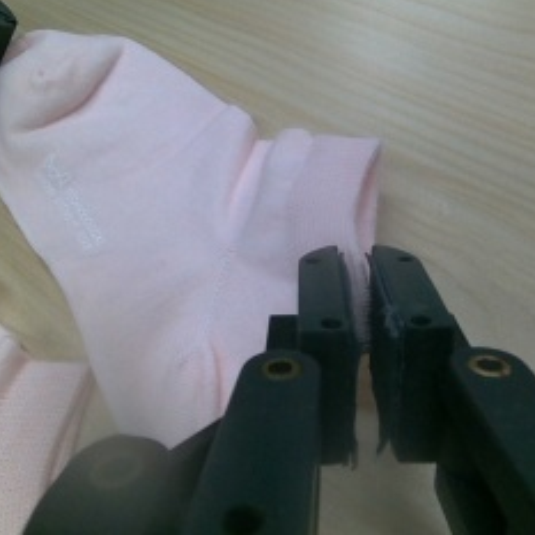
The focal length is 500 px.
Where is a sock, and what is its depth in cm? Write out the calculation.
Position in the image: (171, 210)
Opposite edges: (48, 266), (305, 133)
Size in pixels = sqrt((305 - 48)**2 + (266 - 133)**2) = 289 px
True size ~ 8.6 cm
Distance = focal length * true size / size in pixels = 500 * 8.6 / 289 = 14.9 cm
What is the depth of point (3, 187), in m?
0.17
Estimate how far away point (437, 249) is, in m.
0.14
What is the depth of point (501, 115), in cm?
16.2
